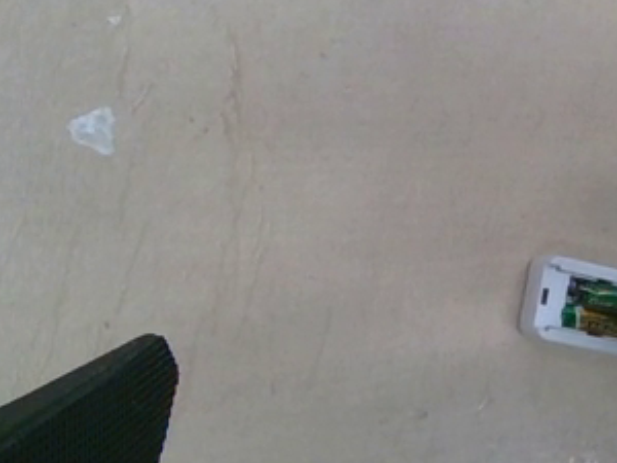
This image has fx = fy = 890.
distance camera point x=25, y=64 33.6 centimetres
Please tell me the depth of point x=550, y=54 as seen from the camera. 37.6 centimetres
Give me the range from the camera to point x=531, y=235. 37.1 centimetres
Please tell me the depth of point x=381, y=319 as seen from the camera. 35.7 centimetres
